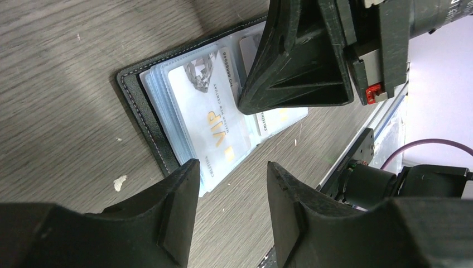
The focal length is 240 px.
To get my fingers lined up with the card holder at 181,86, which way and how far do I move sideways?
a. right: 31 millimetres
b. left: 31 millimetres
b
Which way must you shift to be aligned with the whitish VIP card at 202,79: left or right?
a. right
b. left
b
How far in front of the end effector tip, along its axis, is the card holder?
a. 100 millimetres
b. 58 millimetres
c. 19 millimetres
d. 34 millimetres
d
How far ahead of the fingertips is the whitish VIP card at 202,79, measured along the gripper's pointing direction?
a. 45 millimetres
b. 28 millimetres
a
